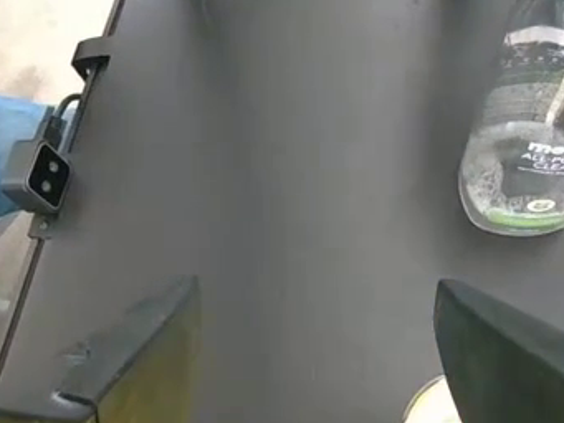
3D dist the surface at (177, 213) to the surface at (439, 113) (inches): 8.8
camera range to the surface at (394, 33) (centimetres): 47.3
